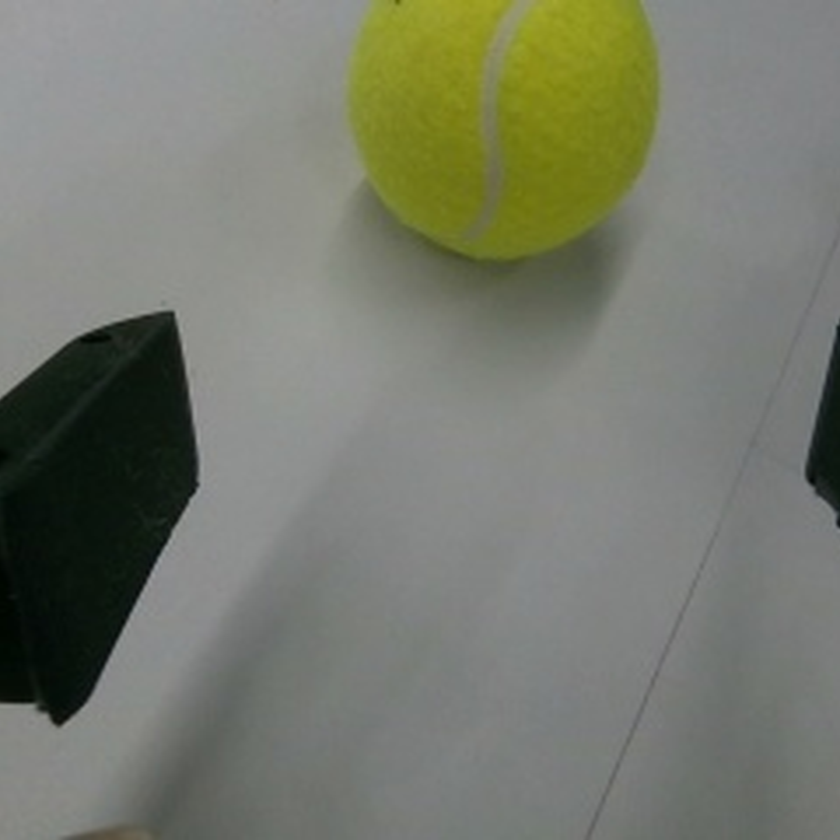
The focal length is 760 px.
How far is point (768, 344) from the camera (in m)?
0.19
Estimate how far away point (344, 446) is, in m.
0.15
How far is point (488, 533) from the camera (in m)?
0.15
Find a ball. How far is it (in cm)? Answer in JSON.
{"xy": [505, 117], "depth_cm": 13.7}
